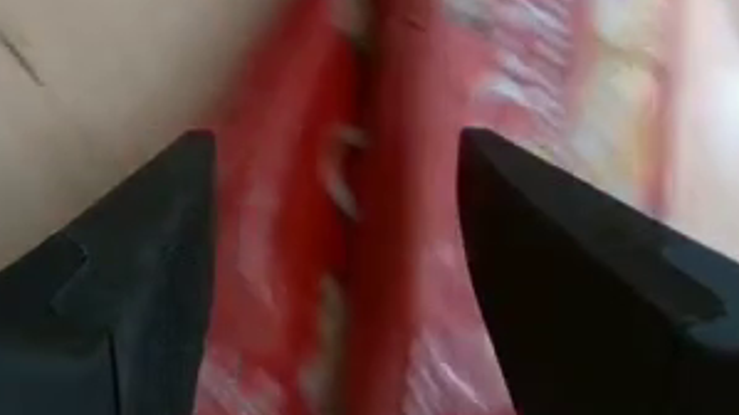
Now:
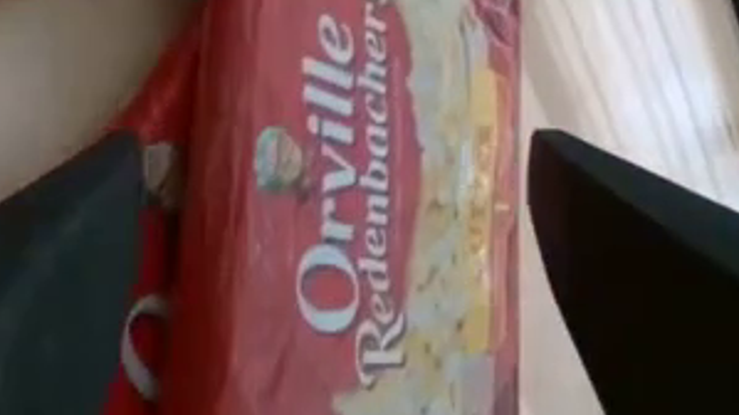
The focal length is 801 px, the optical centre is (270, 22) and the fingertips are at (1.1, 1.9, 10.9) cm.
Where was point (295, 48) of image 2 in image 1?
out of view
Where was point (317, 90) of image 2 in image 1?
out of view
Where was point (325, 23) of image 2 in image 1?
out of view
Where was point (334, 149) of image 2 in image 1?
out of view
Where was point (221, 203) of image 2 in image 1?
[412, 36]
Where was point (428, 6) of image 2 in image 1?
out of view
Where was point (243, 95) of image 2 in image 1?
out of view
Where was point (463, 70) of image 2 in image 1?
out of view
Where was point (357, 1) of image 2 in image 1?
out of view
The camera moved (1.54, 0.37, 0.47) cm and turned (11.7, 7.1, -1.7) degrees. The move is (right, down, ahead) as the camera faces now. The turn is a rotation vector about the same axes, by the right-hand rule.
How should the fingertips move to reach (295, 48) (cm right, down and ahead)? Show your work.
In image 1: out of view, so can't triangulate
Depth by eye ≈ 13.5 cm
Right of the camera = (x - centre x) × depth / focal length = (295 - 270) × 13.5 / 801 = 0.4 cm
Down from the camera = (y - centre y) × depth / focal length = (48 - 22) × 13.5 / 801 = 0.4 cm
From the fingertips = (right, down, depth) - fingertips = (0.4, 0.4, 13.5) - (1.1, 1.9, 10.9) = (-0.7, -1.5, 2.6) cm
Would the fingertips close on that exact spot? no
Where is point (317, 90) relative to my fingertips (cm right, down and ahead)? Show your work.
In image 1: out of view, so can't triangulate
Depth by eye ≈ 13.8 cm
Right of the camera = (x - centre x) × depth / focal length = (317 - 270) × 13.8 / 801 = 0.8 cm
Down from the camera = (y - centre y) × depth / focal length = (90 - 22) × 13.8 / 801 = 1.2 cm
From the fingertips = (right, down, depth) - fingertips = (0.8, 1.2, 13.8) - (1.1, 1.9, 10.9) = (-0.3, -0.7, 2.9) cm
Would the fingertips close on that exact spot? no
